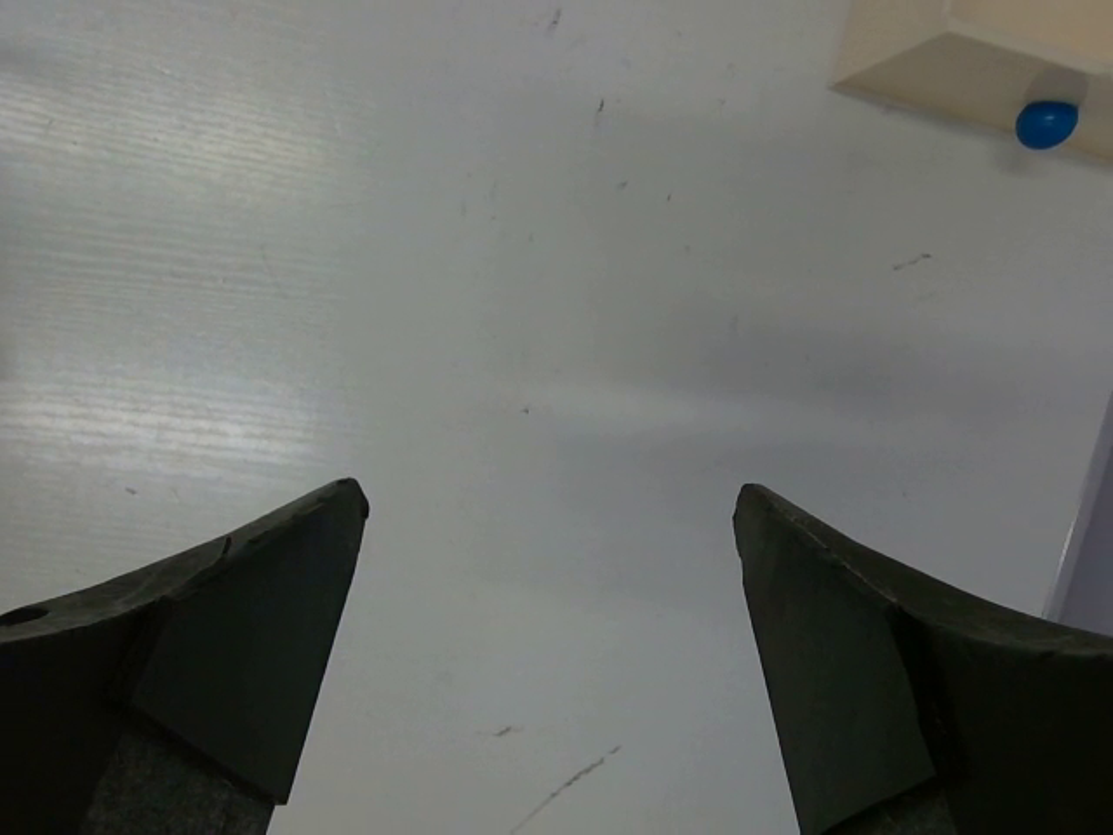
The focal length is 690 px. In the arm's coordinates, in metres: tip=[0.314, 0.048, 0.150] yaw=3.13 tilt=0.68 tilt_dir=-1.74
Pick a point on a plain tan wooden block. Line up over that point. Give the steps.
Plain tan wooden block: at (964, 60)
Spot straight below the gripper: (519, 388)
Gap right in the image ≈ 0.147 m
Gap up in the image ≈ 0.117 m
Image right, in the arm's axes = (cos(yaw), sin(yaw)) = (cos(3.13), sin(3.13)) = (-1.000, 0.012)
Image up, in the arm's axes = (-sin(yaw), cos(yaw)) = (-0.012, -1.000)
Move = gap right × image right + gap up × image up = 0.147 × (-1.000, 0.012) + 0.117 × (-0.012, -1.000) = (-0.148, -0.115) m
Goal = tip + move = (0.314, 0.048) + (-0.148, -0.115) = (0.166, -0.067) m
Distance to move = √((-0.148)² + (-0.115)²) = 0.187 m
Lined up before the move (within 0.02 m)? 0.187 ≥ 0.02, so no
